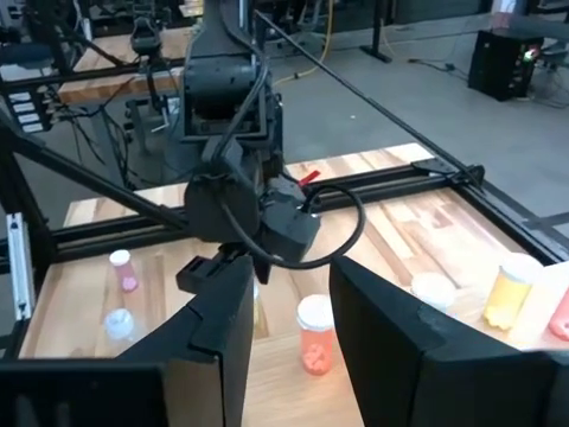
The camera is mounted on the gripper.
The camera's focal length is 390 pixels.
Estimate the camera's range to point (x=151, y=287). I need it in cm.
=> 56.3 centimetres.
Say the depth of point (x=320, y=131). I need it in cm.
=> 295.9 centimetres.
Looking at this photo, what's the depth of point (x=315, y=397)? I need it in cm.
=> 27.4 centimetres.
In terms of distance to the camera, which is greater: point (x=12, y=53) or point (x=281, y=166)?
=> Point (x=12, y=53).
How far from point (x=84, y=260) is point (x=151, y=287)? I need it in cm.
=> 14.6 centimetres.
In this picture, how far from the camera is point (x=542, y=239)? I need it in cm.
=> 60.3 centimetres.
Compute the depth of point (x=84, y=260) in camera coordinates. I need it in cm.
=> 61.7 centimetres.
